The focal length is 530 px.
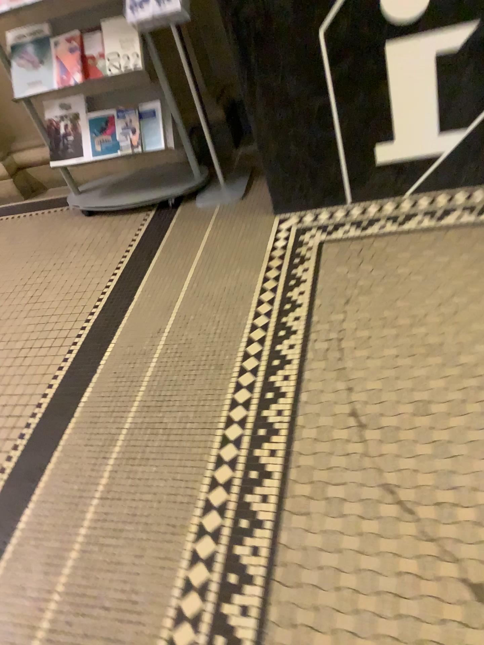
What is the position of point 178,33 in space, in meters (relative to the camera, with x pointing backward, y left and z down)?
(-2.40, 0.28, -1.28)

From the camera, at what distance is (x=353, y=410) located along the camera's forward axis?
137 cm

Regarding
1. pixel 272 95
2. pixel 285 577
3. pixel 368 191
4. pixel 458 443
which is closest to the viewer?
pixel 285 577

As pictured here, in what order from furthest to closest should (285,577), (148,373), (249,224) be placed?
(249,224) → (148,373) → (285,577)

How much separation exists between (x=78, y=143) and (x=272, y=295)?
1279mm

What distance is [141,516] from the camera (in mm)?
1332

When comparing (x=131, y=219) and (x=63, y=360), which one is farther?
(x=131, y=219)

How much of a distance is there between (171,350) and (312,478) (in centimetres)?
69

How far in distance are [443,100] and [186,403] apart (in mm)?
1294

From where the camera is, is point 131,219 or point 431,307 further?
point 131,219

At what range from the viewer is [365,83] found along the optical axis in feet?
5.83

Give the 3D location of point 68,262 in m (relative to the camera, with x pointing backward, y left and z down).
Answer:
(-2.39, 0.78, -0.24)

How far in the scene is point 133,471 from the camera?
1441 millimetres

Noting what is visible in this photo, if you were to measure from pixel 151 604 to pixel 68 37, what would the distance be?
6.94 feet

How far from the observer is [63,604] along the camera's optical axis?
1.23 meters

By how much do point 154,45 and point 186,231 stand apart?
95 cm

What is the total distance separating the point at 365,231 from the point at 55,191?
1.82 m

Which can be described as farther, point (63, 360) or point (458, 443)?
point (63, 360)

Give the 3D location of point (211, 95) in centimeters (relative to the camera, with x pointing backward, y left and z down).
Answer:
(-272, 15, -112)

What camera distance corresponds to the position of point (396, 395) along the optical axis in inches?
53.7

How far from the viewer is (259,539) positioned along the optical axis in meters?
1.20

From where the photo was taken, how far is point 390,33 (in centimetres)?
165

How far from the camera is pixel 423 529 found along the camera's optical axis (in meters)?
1.11
